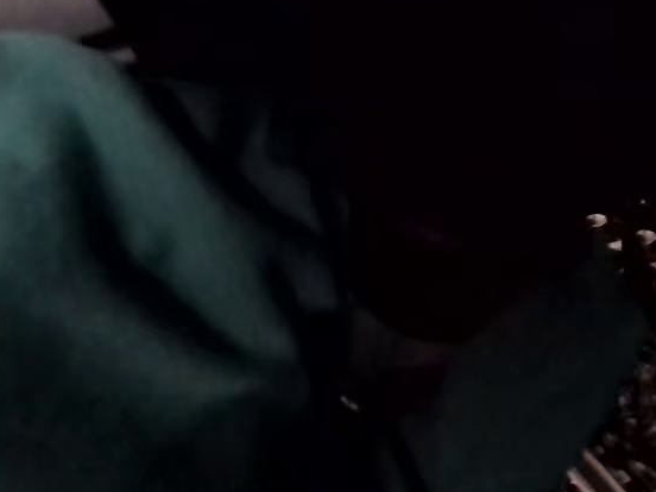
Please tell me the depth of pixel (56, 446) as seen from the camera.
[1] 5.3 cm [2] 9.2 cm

[1] 5.3 cm

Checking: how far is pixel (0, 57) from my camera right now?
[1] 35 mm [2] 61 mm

[2] 61 mm

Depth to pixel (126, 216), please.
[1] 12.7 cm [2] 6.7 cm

[2] 6.7 cm

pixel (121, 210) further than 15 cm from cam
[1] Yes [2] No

[2] No

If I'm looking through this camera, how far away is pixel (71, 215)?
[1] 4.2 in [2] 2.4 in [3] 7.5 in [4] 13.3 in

[2] 2.4 in

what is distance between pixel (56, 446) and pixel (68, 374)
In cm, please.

1.0 cm

